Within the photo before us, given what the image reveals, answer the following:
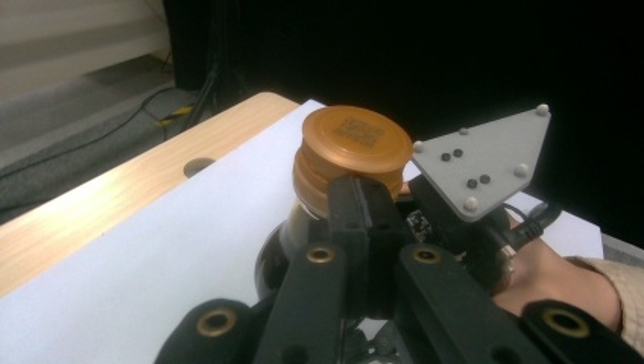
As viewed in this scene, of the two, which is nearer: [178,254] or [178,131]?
[178,254]

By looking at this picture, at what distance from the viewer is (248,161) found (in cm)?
45.3

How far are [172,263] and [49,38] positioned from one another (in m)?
1.344

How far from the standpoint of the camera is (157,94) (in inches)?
67.91

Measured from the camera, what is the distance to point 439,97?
1064 millimetres

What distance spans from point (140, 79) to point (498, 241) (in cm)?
206.0

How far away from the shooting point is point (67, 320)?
0.885 ft

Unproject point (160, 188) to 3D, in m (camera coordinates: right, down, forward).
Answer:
(-0.207, 0.008, 0.421)

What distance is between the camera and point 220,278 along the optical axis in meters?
0.321

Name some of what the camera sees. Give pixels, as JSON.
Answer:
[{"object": "orange cap", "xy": [350, 149]}]

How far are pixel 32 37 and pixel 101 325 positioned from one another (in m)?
1.347

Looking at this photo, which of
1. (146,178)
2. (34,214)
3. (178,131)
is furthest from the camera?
(178,131)

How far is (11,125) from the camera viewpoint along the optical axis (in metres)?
1.381

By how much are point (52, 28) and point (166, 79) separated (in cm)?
68.3

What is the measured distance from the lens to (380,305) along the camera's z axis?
0.273 ft

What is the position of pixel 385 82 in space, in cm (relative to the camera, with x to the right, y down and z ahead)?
(21.5, -34.1, 112.5)

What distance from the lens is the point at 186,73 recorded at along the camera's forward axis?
1552 mm

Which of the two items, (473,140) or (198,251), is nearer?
(473,140)
